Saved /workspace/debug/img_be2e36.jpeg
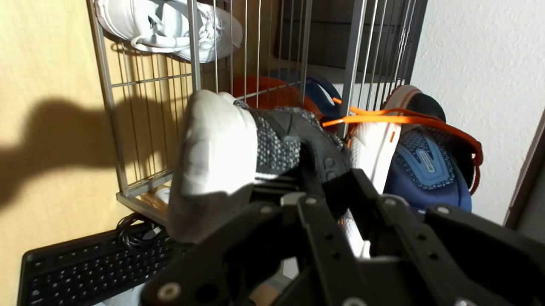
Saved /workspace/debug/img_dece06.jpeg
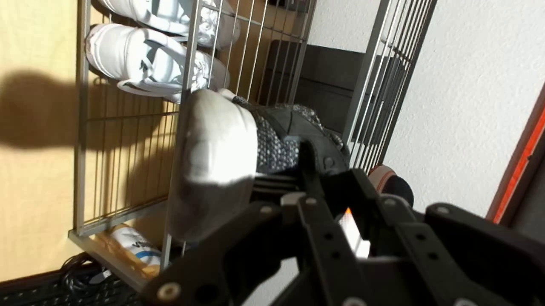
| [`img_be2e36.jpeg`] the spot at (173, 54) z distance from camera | 610 mm. |
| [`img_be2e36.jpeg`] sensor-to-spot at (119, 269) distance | 607 mm. |
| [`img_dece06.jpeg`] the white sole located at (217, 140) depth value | 151 mm. |
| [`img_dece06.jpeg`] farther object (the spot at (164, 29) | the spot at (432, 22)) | The spot at (432, 22). |
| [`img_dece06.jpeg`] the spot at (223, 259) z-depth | 93 mm. |
